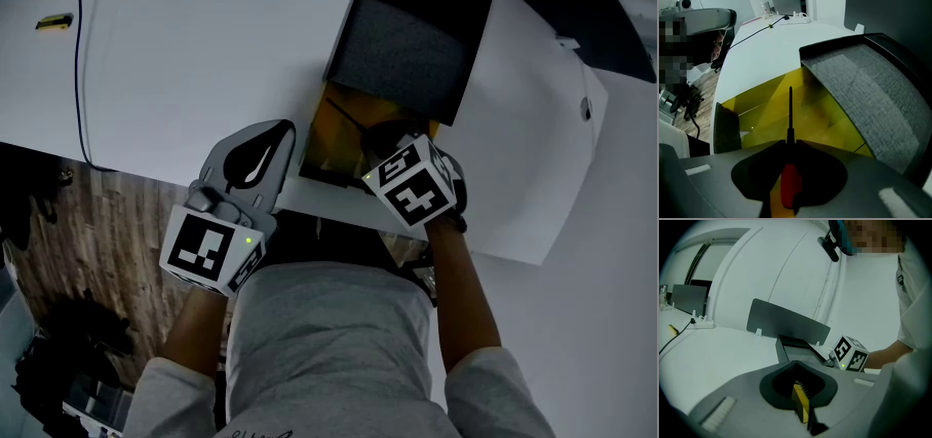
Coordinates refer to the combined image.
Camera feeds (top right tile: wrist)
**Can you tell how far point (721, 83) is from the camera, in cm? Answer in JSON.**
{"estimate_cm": 22.1}

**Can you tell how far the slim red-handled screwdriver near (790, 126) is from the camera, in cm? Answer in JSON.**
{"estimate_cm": 11.9}

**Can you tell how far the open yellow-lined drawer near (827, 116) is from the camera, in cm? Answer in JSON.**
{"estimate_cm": 13.5}

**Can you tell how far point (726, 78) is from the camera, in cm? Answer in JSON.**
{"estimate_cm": 22.7}

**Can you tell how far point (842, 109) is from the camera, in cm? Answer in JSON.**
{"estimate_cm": 7.9}

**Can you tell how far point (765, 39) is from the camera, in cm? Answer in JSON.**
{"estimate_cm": 31.9}

